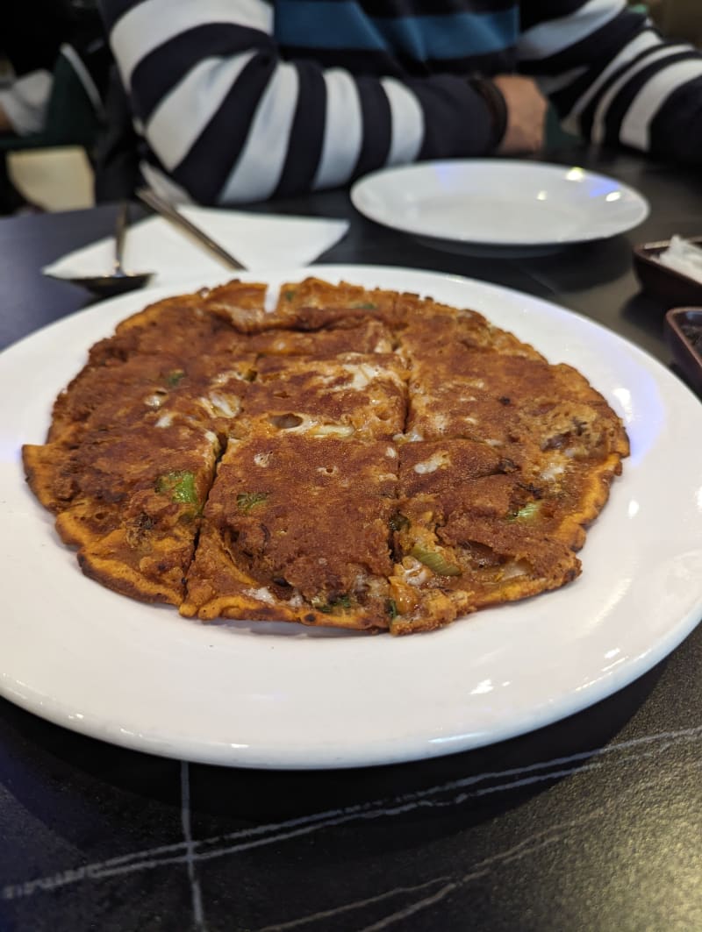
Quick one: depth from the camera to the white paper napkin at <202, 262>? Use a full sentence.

The range from the camera to the white paper napkin at <202, 262> is 0.528 m.

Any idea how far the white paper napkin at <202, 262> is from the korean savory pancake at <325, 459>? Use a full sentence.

The straight-line distance between the white paper napkin at <202, 262> and the korean savory pancake at <325, 459> is 0.211 m.

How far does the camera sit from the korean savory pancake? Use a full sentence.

Along the camera's viewing axis, the korean savory pancake is 0.362 m out.

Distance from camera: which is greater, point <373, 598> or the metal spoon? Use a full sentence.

Of the pair point <373, 598> and the metal spoon, the one farther out is the metal spoon.

